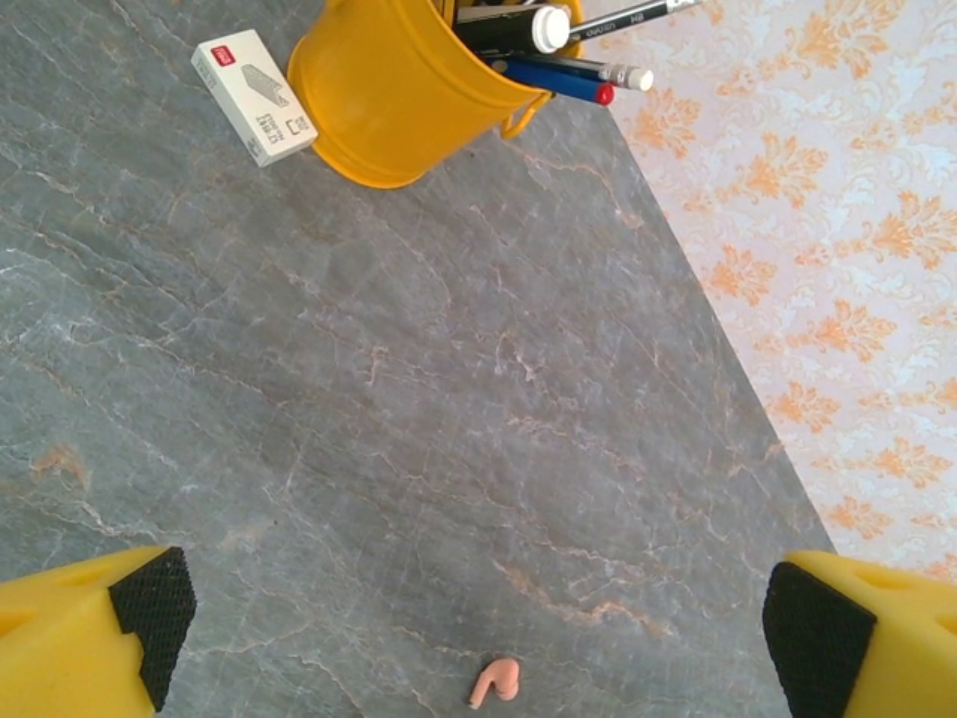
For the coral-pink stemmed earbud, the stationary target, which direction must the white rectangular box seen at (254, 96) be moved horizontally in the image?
Right.

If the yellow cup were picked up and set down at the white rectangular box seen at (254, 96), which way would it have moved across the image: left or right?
Left.

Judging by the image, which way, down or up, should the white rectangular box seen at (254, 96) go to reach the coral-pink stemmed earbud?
Down.

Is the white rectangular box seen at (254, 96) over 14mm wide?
Yes.

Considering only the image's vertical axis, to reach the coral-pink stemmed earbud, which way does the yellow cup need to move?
Down.

